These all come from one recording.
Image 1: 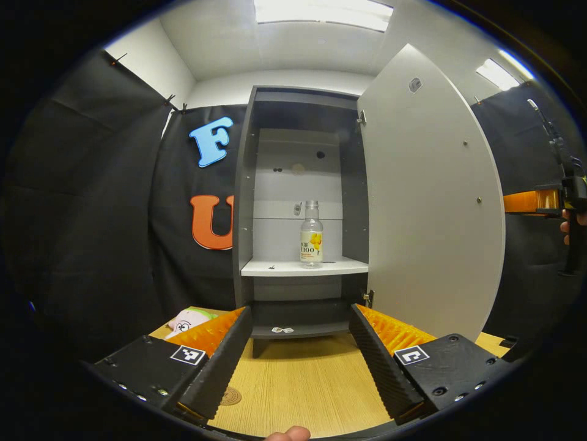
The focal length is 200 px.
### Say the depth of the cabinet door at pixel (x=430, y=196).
11.0 inches.

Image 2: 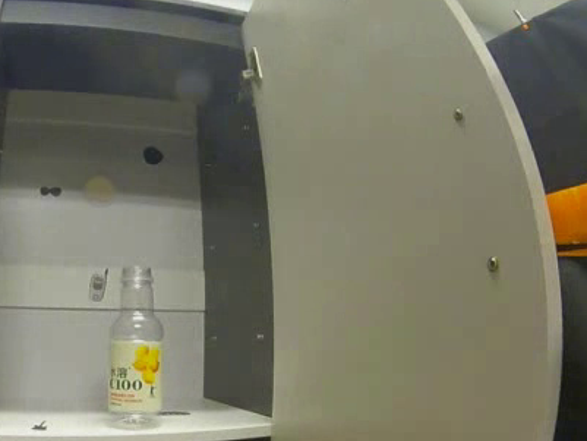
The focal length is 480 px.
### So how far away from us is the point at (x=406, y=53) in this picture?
15.3 inches.

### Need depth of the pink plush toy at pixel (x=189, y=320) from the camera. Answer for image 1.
19.6 inches.

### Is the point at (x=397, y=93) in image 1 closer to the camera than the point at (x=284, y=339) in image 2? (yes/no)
Yes.

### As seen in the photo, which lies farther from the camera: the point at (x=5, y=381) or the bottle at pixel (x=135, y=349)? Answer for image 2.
The point at (x=5, y=381).

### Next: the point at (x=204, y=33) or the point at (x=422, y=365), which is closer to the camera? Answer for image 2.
The point at (x=422, y=365).

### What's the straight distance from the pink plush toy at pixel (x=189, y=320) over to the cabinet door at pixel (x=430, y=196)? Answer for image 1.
29.6 inches.

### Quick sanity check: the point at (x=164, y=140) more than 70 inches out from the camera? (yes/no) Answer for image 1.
No.

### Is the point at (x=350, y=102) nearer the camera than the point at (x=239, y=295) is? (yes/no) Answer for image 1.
No.

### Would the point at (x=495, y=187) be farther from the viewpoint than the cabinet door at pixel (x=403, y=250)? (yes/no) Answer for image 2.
No.

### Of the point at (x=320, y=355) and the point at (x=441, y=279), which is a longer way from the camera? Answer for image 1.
The point at (x=320, y=355).

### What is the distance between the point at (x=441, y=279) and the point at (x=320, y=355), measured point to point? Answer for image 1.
16.8 inches.

